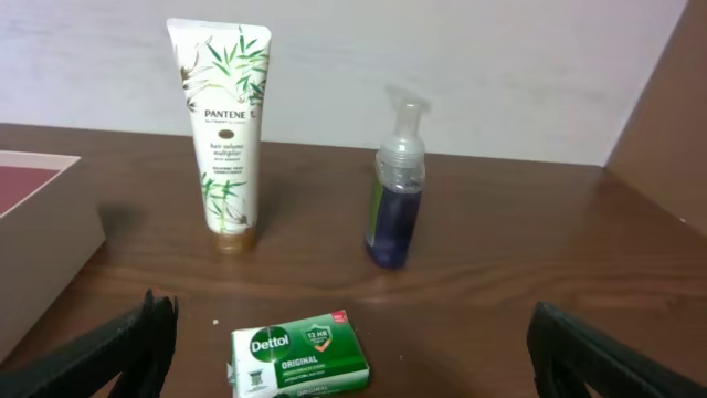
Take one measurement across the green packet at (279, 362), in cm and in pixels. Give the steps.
Real size ≈ 8.4 cm
Edges: (232, 371), (359, 348)
Size in pixels = √((359 − 232)² + (371 − 348)²) = 129 px
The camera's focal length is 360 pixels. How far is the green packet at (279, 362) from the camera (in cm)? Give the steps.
Distance = focal length × real size ÷ size in pixels = 360 × 8.4 ÷ 129 = 23.4 cm
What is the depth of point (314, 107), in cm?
58.0
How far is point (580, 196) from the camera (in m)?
0.545
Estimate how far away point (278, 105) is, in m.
0.575
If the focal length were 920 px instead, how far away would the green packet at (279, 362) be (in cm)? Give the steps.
Distance = focal length × real size ÷ size in pixels = 920 × 8.4 ÷ 129 = 59.9 cm
